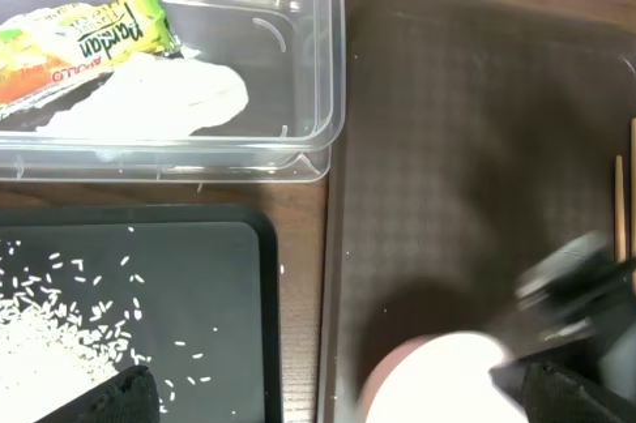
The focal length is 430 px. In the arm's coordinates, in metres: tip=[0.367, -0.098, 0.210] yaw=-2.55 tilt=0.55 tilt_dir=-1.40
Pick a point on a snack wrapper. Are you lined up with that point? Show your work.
Snack wrapper: pixel (13, 64)
Spot straight below the gripper: (263, 295)
Offset right in the image ≈ -0.155 m
Offset up in the image ≈ 0.143 m
Image right, in the arm's axes = (cos(yaw), sin(yaw)) = (cos(-2.55), sin(-2.55)) = (-0.830, -0.558)
Image up, in the arm's axes = (-sin(yaw), cos(yaw)) = (0.558, -0.830)
Move = offset right · image right + offset up · image up = -0.155 · (-0.830, -0.558) + 0.143 · (0.558, -0.830) = (0.208, -0.032) m
Target = tip + move = (0.367, -0.098) + (0.208, -0.032) = (0.575, -0.130) m
Distance to move = √(0.208² + (-0.032)²) = 0.210 m
Lined up (within 0.02 m)? 0.210 ≥ 0.02, so no
